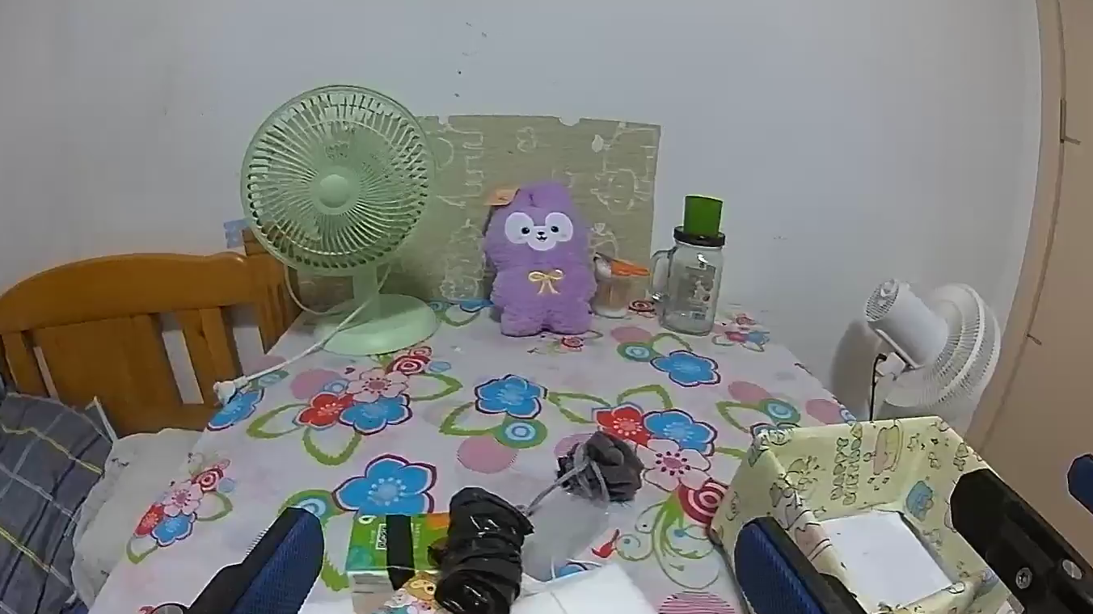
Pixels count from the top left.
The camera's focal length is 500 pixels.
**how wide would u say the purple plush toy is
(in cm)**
13.0 cm.

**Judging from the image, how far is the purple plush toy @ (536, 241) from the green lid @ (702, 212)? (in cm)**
22.5 cm.

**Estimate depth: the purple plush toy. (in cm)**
64.0 cm.

